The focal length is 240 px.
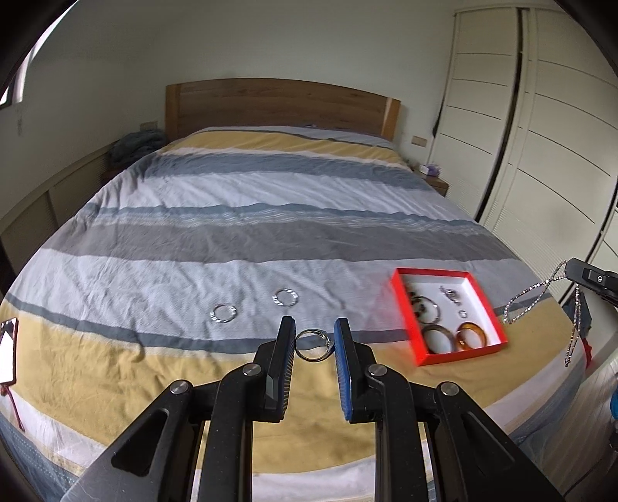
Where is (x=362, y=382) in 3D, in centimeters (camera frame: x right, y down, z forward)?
(1.7, 4.2, 7.6)

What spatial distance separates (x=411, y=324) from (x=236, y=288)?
30.7cm

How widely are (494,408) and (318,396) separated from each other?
0.300 metres

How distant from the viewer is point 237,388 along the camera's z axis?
0.067 metres

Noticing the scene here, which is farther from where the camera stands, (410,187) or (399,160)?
(399,160)

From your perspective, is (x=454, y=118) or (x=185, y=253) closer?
(x=185, y=253)

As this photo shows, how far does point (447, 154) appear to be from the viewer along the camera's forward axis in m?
1.724

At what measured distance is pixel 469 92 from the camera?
127.8cm

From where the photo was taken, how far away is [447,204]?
98.3 cm

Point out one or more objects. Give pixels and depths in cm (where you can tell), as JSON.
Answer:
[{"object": "striped bedspread", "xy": [270, 216], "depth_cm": 61.2}, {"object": "thin ring", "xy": [312, 345]}]

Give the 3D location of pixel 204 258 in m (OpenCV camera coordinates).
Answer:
(-0.227, -0.010, 0.456)

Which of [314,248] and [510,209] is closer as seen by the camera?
[314,248]

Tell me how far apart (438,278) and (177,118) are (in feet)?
6.318

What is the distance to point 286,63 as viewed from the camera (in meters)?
1.282

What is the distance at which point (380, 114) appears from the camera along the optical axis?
1.601 m

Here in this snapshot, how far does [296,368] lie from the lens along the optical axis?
0.992 ft

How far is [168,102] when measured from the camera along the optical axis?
1230mm

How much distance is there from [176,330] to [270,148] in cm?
119.0
